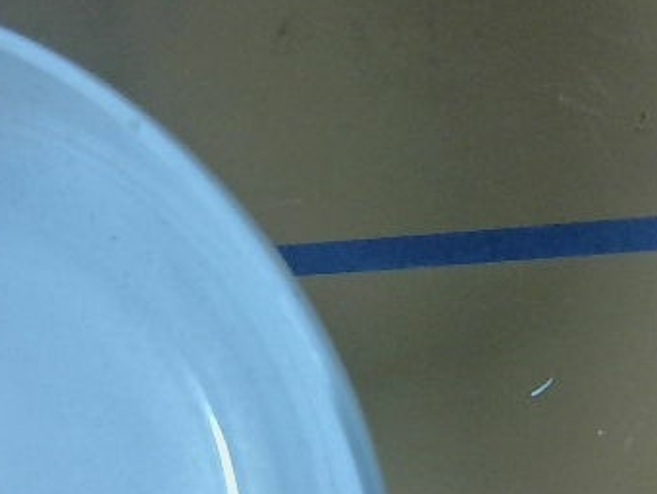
[request] Depth of the surface at <286, 423> from the viewer?
[reply] 16cm
[request] In this picture, how far from the camera is the surface at <195, 22>?
[reply] 25cm
[request] Tell me which of the surface at <261, 408> and the surface at <428, 371> sits nearer to the lens.
[reply] The surface at <261, 408>
